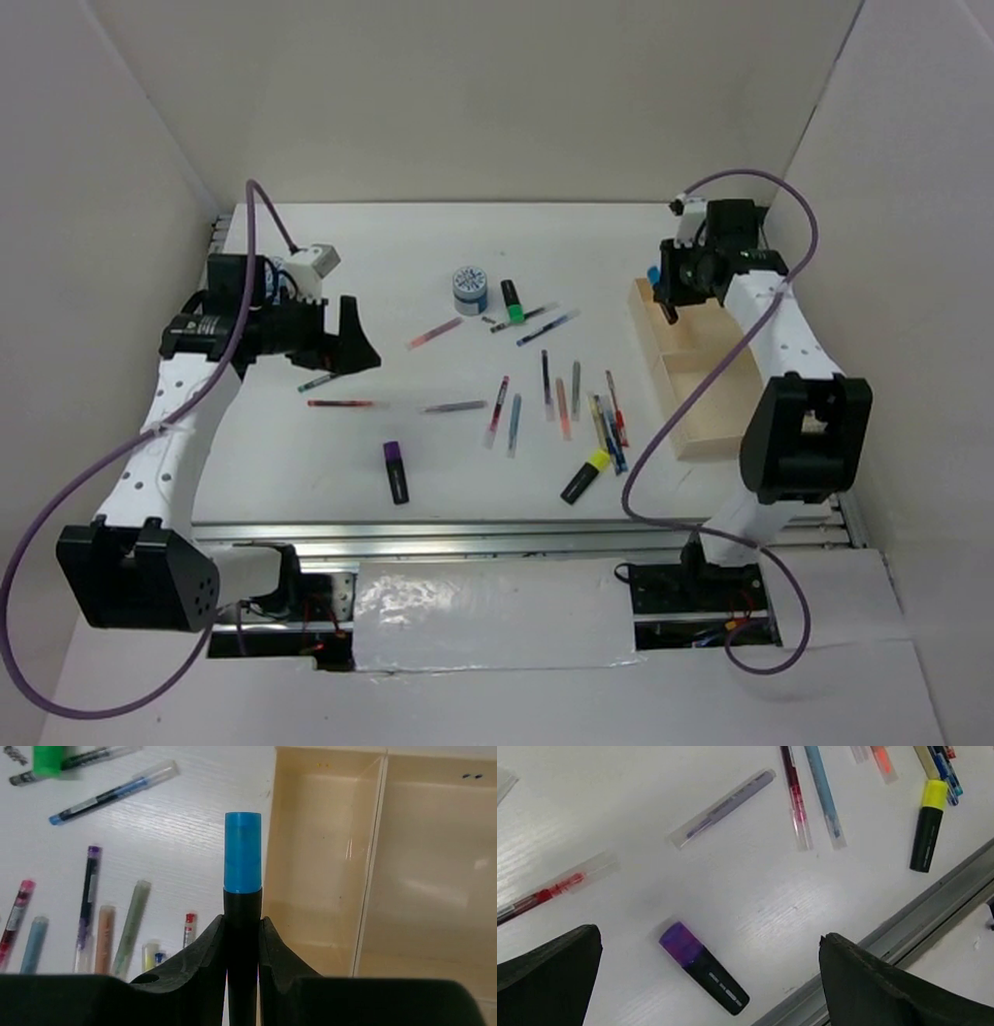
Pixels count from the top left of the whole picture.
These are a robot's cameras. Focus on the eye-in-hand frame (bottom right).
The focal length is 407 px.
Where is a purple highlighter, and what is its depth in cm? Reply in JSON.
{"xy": [703, 969], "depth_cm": 35.7}
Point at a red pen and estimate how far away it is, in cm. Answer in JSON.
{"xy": [517, 904], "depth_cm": 30.8}
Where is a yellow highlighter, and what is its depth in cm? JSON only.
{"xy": [929, 826], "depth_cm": 45.8}
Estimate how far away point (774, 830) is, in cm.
39.4
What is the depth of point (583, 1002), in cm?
13.6
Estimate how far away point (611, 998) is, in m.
0.342
